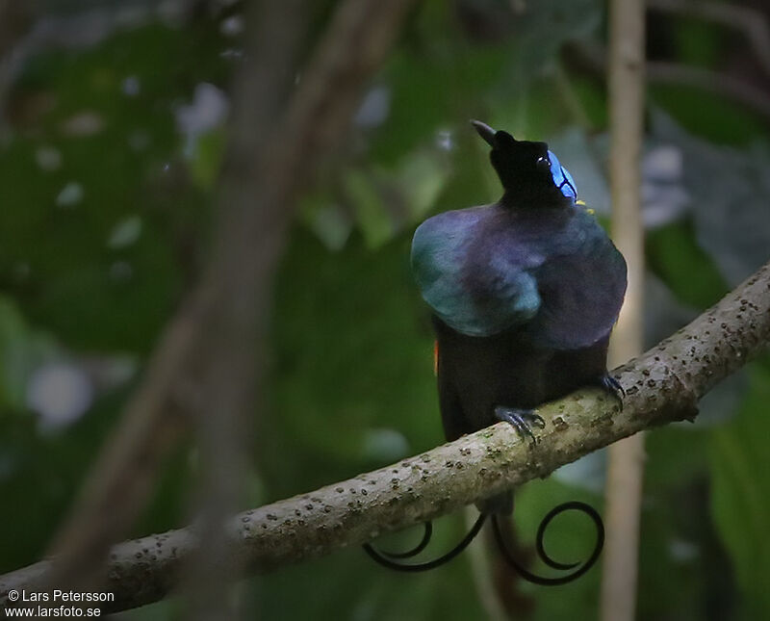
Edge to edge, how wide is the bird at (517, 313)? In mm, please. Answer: 69 mm.
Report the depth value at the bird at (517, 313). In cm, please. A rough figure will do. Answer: 65 cm.
